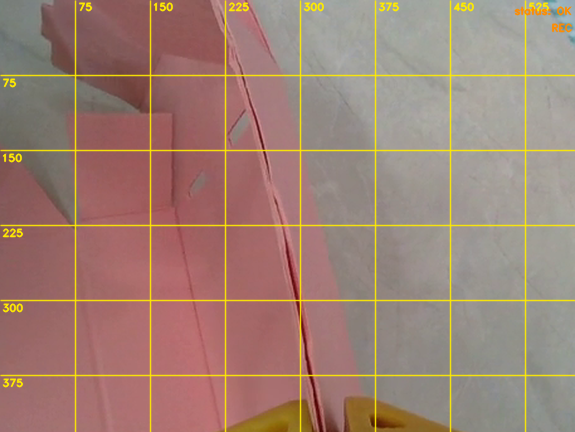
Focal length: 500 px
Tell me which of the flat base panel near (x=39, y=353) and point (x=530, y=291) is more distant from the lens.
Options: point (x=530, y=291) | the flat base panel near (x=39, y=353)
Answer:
point (x=530, y=291)
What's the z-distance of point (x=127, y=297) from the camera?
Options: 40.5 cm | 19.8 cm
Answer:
19.8 cm
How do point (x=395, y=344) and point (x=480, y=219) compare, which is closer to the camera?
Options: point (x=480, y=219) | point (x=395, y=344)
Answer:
point (x=395, y=344)
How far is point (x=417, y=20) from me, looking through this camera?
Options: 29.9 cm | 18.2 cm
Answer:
29.9 cm
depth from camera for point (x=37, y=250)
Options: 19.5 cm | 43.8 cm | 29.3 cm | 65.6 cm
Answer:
19.5 cm
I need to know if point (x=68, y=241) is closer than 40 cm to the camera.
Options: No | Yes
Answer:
Yes
